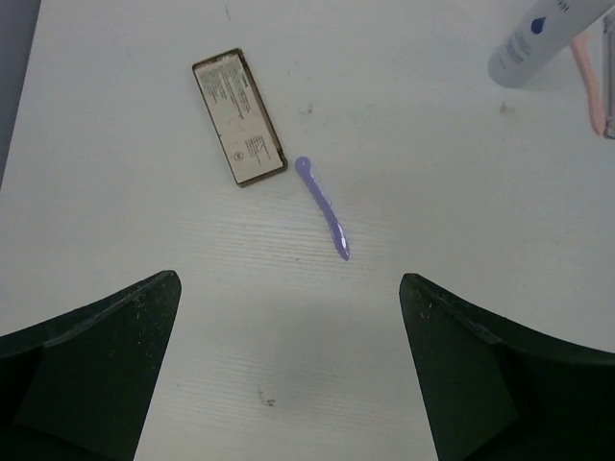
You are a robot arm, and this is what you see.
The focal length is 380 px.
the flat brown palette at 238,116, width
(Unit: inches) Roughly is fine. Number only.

2

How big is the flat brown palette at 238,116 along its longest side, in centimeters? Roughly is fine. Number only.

13

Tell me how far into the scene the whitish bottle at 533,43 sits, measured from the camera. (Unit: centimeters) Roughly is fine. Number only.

31

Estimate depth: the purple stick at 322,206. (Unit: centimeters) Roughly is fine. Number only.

35

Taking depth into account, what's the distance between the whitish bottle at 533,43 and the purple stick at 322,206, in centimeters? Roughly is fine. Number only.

22

